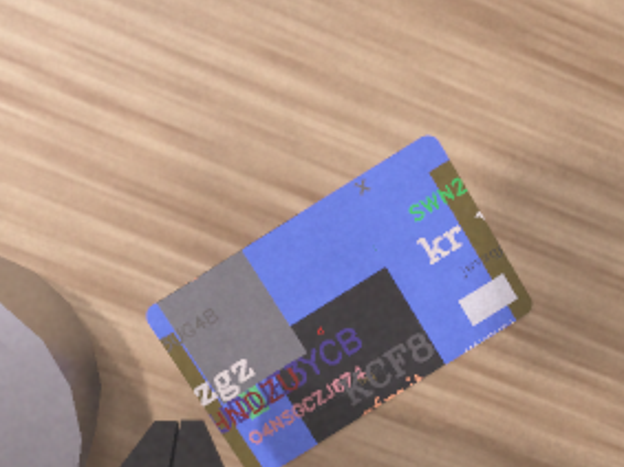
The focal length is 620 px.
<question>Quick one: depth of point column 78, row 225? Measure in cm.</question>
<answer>Somewhere near 14.7 centimeters.</answer>
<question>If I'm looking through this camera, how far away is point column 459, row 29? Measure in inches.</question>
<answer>I'd estimate 6.1 inches.</answer>
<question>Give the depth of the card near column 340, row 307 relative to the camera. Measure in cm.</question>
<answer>I'd estimate 16.2 centimeters.</answer>
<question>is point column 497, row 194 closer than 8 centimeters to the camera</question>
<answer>nope</answer>
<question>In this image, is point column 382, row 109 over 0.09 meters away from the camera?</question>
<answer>yep</answer>
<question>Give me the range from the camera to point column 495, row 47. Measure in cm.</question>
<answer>Around 15.7 centimeters.</answer>
